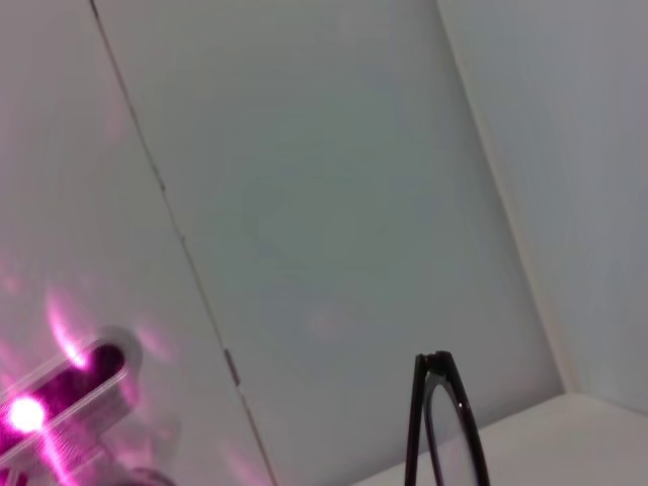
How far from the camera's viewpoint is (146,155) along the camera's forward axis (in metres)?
0.686

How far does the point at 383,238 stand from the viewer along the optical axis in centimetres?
76.3

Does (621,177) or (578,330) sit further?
(578,330)

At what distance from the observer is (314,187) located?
0.737 m

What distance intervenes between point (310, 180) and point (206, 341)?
0.227m

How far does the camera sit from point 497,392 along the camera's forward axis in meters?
0.813

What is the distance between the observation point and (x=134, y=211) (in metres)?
0.688

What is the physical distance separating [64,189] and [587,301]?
0.626m

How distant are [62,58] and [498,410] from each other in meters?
0.674

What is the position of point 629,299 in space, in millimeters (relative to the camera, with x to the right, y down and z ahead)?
(335, 61, 696)

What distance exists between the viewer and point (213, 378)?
723 millimetres

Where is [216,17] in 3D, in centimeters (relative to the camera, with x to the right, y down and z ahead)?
(-12.8, -25.3, 68.9)

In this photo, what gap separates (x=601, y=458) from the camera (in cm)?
66.2

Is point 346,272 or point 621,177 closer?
point 621,177

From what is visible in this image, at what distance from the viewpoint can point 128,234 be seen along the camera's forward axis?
68.9 cm

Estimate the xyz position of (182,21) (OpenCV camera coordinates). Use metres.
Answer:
(-0.163, -0.246, 0.681)

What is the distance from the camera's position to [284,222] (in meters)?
0.731

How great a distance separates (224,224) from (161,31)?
0.725 ft

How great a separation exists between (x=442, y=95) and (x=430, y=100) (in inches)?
0.69

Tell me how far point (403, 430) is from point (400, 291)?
0.587 feet
